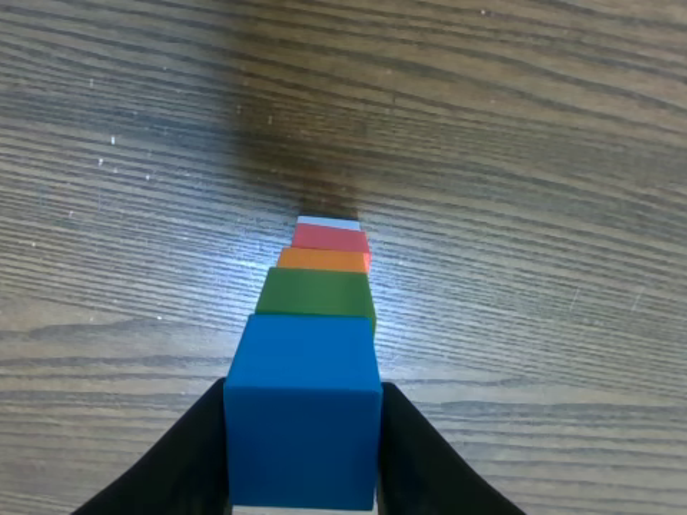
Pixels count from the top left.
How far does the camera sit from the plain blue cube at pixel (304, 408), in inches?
Roughly 3.0 in from the viewpoint.
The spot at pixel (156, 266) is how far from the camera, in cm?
About 20.3 cm.
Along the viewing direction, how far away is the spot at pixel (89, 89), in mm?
It's about 179 mm away.
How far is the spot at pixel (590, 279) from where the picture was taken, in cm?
21.1 cm or so.
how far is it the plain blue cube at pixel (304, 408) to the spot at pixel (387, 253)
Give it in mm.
I get 134 mm.
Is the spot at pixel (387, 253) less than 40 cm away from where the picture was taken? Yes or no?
yes
